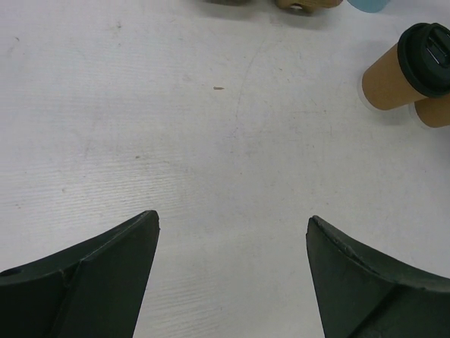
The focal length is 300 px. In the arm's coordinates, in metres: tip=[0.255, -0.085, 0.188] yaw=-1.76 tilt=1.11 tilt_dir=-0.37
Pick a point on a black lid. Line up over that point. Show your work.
Black lid: at (430, 55)
Going straight down, the gripper lands at: (180, 231)
Gap right in the image ≈ 0.248 m
Gap up in the image ≈ 0.195 m
Image right, in the arm's axes = (cos(yaw), sin(yaw)) = (cos(-1.76), sin(-1.76)) = (-0.188, -0.982)
Image up, in the arm's axes = (-sin(yaw), cos(yaw)) = (0.982, -0.188)
Move = gap right × image right + gap up × image up = 0.248 × (-0.188, -0.982) + 0.195 × (0.982, -0.188) = (0.145, -0.280) m
Target = tip + move = (0.255, -0.085) + (0.145, -0.280) = (0.400, -0.365) m
Distance to move = √(0.145² + (-0.280)²) = 0.315 m
Lined up before moving (within 0.02 m)? 0.315 ≥ 0.02, so no
